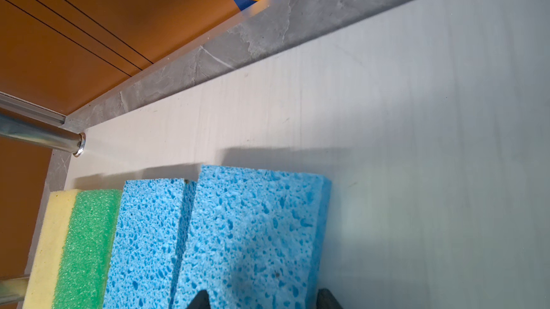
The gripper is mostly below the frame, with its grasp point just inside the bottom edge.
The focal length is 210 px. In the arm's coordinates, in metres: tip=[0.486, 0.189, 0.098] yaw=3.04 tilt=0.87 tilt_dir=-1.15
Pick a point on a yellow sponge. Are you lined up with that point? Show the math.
Yellow sponge: pixel (62, 199)
Spot straight below the gripper: (261, 300)
Gap right in the picture ≈ -0.240 m
Gap up in the picture ≈ 0.063 m
Picture right, in the arm's axes = (cos(yaw), sin(yaw)) = (cos(3.04), sin(3.04)) = (-0.995, 0.101)
Picture up, in the arm's axes = (-sin(yaw), cos(yaw)) = (-0.101, -0.995)
Move = gap right × picture right + gap up × picture up = -0.240 × (-0.995, 0.101) + 0.063 × (-0.101, -0.995) = (0.232, -0.087) m
Goal = tip + move = (0.486, 0.189) + (0.232, -0.087) = (0.718, 0.102) m
Length of the move = √(0.232² + (-0.087)²) = 0.248 m
Lined up (within 0.02 m)? 0.248 ≥ 0.02, so no
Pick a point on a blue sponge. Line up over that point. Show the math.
Blue sponge: pixel (157, 201)
Spot straight below the gripper: (261, 300)
Gap right in the picture ≈ -0.086 m
Gap up in the picture ≈ 0.048 m
Picture right, in the arm's axes = (cos(yaw), sin(yaw)) = (cos(3.04), sin(3.04)) = (-0.995, 0.101)
Picture up, in the arm's axes = (-sin(yaw), cos(yaw)) = (-0.101, -0.995)
Move = gap right × picture right + gap up × picture up = -0.086 × (-0.995, 0.101) + 0.048 × (-0.101, -0.995) = (0.081, -0.056) m
Goal = tip + move = (0.486, 0.189) + (0.081, -0.056) = (0.567, 0.133) m
Length of the move = √(0.081² + (-0.056)²) = 0.098 m
Lined up already (within 0.02 m)? 0.098 ≥ 0.02, so no
